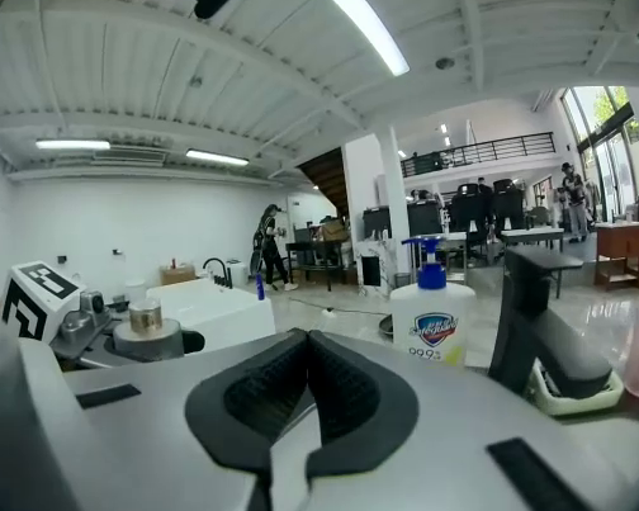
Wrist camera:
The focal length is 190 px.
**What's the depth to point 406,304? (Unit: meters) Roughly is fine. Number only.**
0.21

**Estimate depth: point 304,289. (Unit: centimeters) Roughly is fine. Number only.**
380

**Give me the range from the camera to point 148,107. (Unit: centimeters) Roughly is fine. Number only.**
167

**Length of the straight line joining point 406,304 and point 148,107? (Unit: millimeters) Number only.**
3637

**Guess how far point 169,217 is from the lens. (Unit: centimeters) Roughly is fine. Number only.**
377

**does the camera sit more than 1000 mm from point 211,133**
Yes

